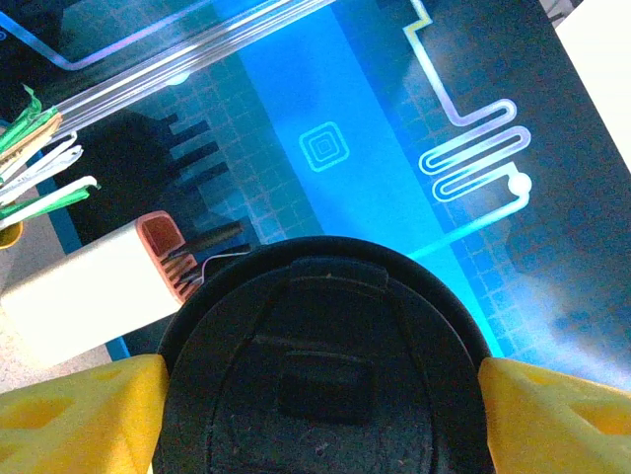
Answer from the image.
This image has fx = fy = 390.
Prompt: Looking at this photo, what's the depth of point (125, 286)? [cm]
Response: 47.2

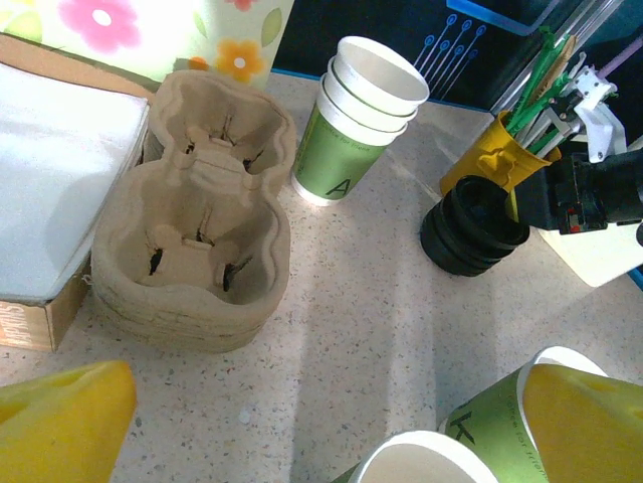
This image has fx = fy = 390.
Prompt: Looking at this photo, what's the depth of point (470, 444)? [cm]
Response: 26.2

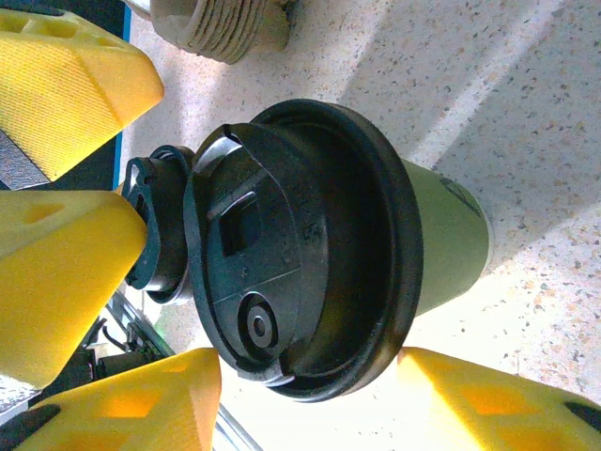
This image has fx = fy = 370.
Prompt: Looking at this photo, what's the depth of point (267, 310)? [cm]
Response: 9.6

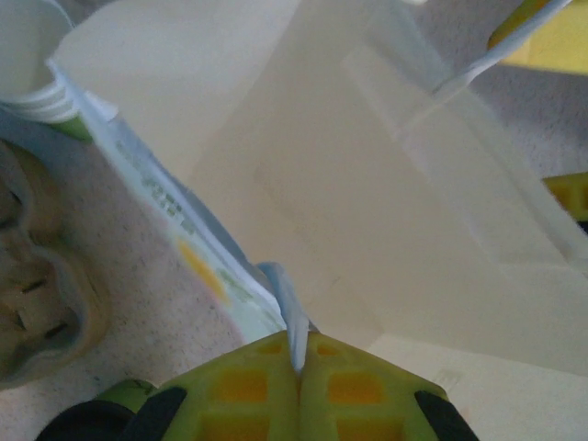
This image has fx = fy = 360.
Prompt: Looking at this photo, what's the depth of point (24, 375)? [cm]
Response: 28.4

